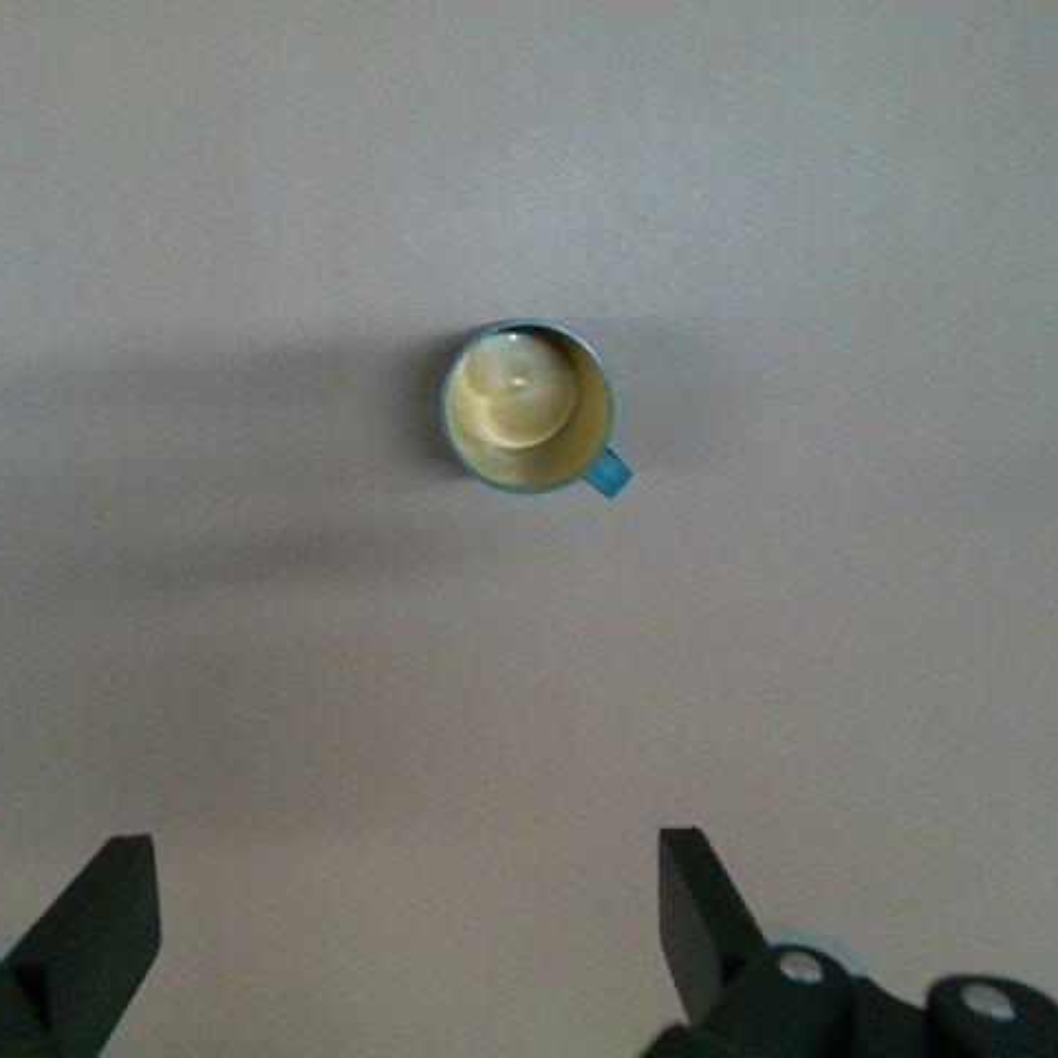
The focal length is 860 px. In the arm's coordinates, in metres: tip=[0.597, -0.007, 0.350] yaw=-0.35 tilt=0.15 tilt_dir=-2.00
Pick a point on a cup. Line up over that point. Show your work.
Cup: pixel (530, 395)
Where the gripper would land: (451, 475)
Gap right in the image ≈ 0.046 m
Gap up in the image ≈ 0.047 m
Image right, in the arm's axes = (cos(yaw), sin(yaw)) = (cos(-0.35), sin(-0.35)) = (0.939, -0.343)
Image up, in the arm's axes = (-sin(yaw), cos(yaw)) = (0.343, 0.939)
Move = gap right · image right + gap up · image up = 0.046 · (0.939, -0.343) + 0.047 · (0.343, 0.939) = (0.059, 0.028) m
Goal = tip + move = (0.597, -0.007) + (0.059, 0.028) = (0.656, 0.021) m
Distance to move = √(0.059² + 0.028²) = 0.065 m
Lined up to begin with (within 0.02 m)? 0.065 ≥ 0.02, so no
